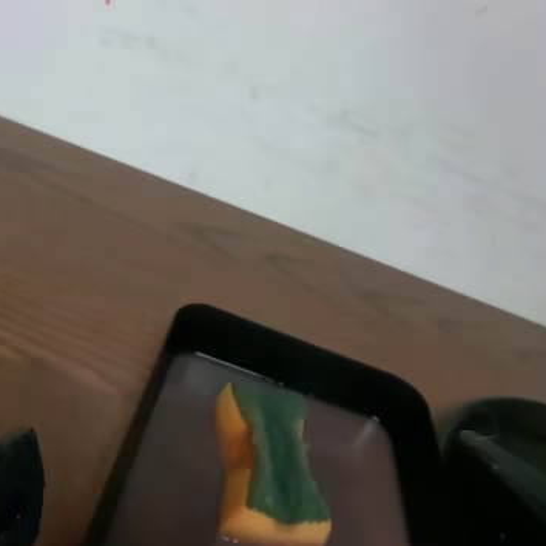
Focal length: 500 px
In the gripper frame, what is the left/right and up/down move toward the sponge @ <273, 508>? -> 1.5 cm right, 14.0 cm down
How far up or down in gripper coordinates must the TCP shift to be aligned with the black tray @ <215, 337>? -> 12.4 cm down
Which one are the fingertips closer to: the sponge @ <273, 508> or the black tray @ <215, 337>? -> The sponge
